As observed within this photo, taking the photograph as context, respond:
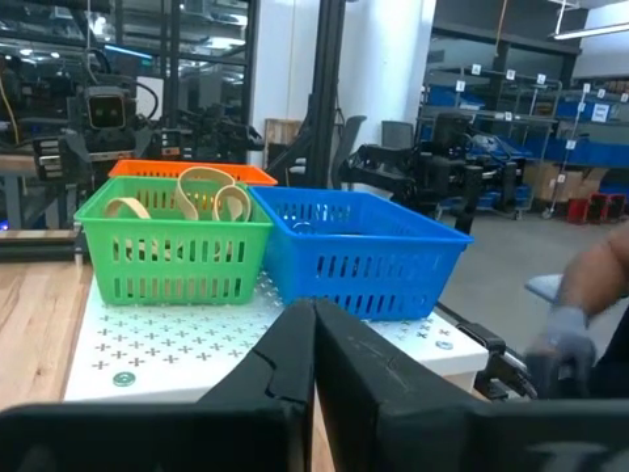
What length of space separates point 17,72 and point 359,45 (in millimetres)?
3217

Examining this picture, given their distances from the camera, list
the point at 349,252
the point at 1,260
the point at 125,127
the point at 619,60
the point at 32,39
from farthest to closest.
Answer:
the point at 619,60, the point at 32,39, the point at 1,260, the point at 125,127, the point at 349,252

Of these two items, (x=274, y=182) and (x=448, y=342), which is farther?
(x=274, y=182)

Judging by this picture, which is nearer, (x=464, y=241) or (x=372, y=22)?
(x=464, y=241)

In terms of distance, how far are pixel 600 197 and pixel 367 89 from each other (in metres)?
3.159

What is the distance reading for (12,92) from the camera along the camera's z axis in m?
3.753

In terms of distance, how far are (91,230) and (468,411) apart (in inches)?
8.94

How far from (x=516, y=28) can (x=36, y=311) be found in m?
5.541

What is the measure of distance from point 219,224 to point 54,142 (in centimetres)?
38.6

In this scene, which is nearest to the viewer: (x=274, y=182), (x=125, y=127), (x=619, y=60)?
(x=274, y=182)

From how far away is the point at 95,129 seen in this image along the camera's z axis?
0.518 m

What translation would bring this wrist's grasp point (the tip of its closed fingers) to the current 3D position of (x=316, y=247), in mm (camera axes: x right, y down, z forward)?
(0, -14, 122)

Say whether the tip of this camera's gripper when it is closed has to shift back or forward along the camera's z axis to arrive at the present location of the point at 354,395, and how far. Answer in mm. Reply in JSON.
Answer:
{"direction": "back", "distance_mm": 40}

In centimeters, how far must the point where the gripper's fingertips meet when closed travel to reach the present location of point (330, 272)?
13.2

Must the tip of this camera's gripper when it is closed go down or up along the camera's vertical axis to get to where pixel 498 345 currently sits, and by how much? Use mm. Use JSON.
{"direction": "down", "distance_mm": 91}

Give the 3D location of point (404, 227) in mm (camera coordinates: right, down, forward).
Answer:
(65, -6, 318)

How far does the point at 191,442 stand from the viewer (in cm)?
3.4

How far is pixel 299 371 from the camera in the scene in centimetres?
6.6

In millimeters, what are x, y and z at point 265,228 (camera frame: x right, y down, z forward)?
(-29, -4, 245)

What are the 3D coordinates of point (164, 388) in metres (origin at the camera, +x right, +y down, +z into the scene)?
(-0.066, 0.067, 0.179)

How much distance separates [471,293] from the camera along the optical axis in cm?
295.0

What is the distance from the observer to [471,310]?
2688 millimetres

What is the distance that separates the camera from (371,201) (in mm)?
371

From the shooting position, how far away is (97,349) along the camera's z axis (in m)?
0.199

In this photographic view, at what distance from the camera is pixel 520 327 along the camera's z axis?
8.313 feet

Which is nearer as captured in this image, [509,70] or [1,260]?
[1,260]

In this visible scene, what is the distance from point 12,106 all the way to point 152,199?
177.92 inches
